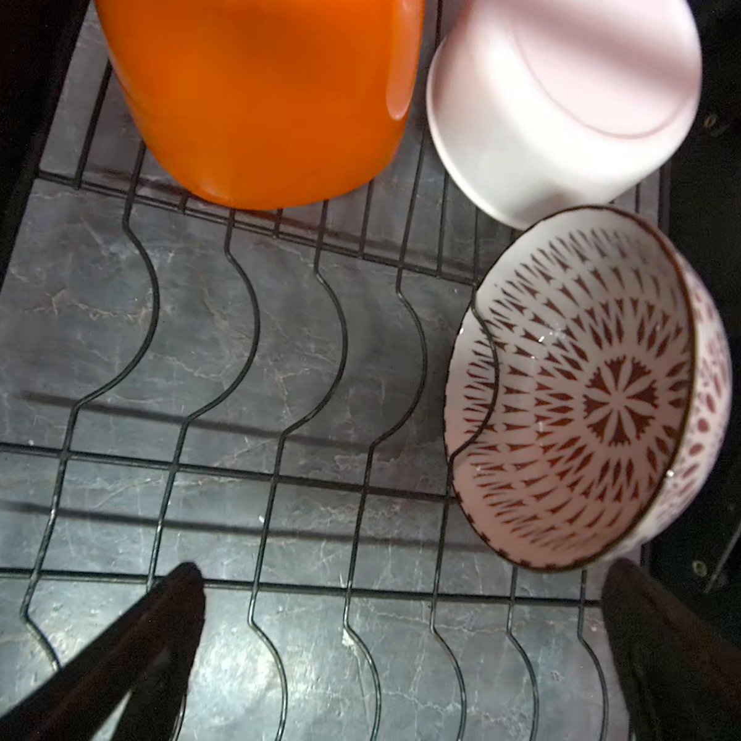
Along the approach vector, what's the offset from the TCP to the white starburst bowl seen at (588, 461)? Answer in a sentence.
Along the gripper's pointing direction, the white starburst bowl lies ahead of the fingertips by 6.8 cm.

quick check: the white starburst bowl left or right of the tool tip
Answer in a sentence.
From the hand's current position, the white starburst bowl is to the right.

